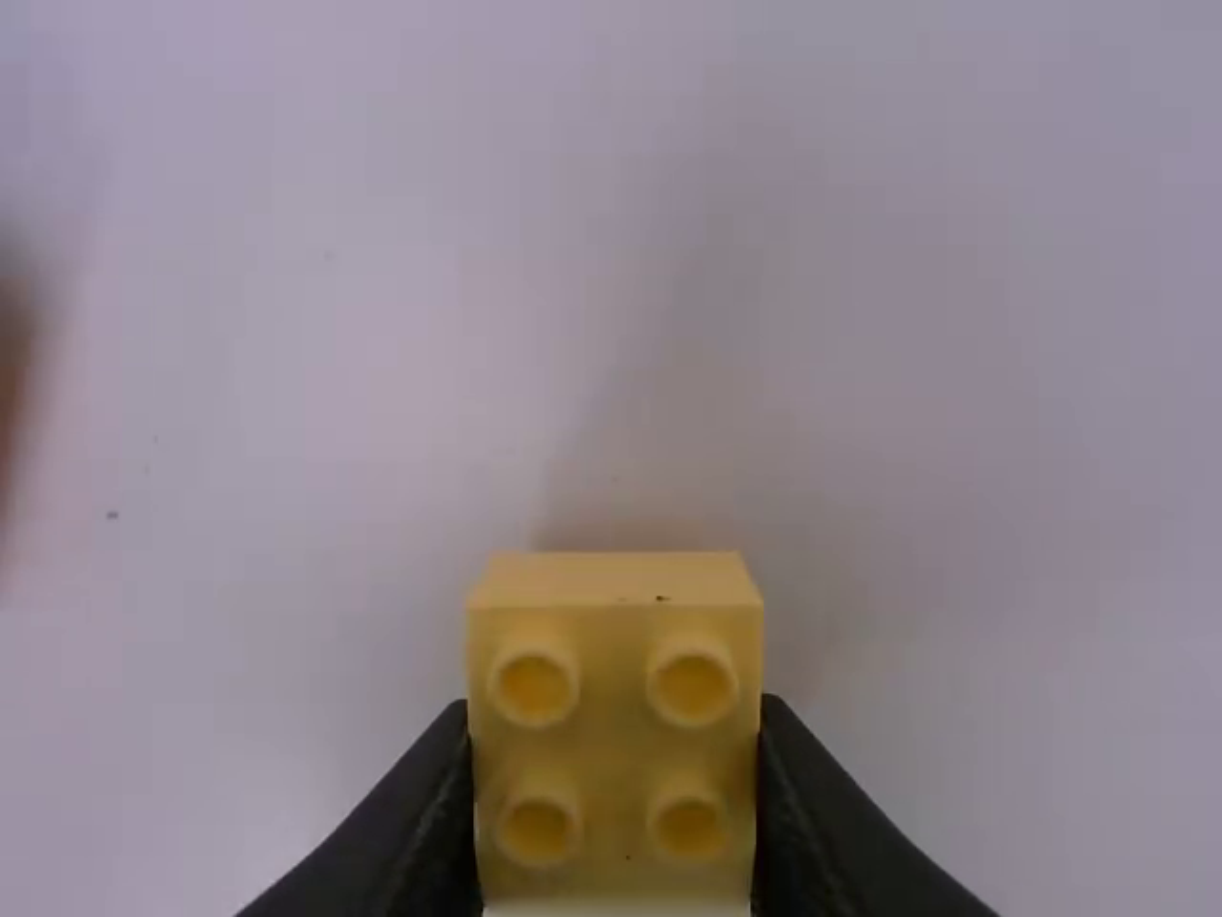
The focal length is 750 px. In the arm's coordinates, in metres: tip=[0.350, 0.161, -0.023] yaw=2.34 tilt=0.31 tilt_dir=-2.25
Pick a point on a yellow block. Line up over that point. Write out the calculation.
Yellow block: pixel (615, 767)
Spot straight below the gripper: (618, 741)
Offset right in the picture ≈ 0.000 m
Offset up in the picture ≈ 0.004 m
Picture right, in the arm's axes = (cos(yaw), sin(yaw)) = (cos(2.34), sin(2.34)) = (-0.696, 0.718)
Picture up, in the arm's axes = (-sin(yaw), cos(yaw)) = (-0.718, -0.696)
Move = offset right · picture right + offset up · picture up = 0.000 · (-0.696, 0.718) + 0.004 · (-0.718, -0.696) = (-0.003, -0.003) m
Target = tip + move = (0.350, 0.161) + (-0.003, -0.003) = (0.347, 0.158) m
Length of the move = √((-0.003)² + (-0.003)²) = 0.004 m
Lined up before the move (within 0.02 m)? 0.004 < 0.02, so yes
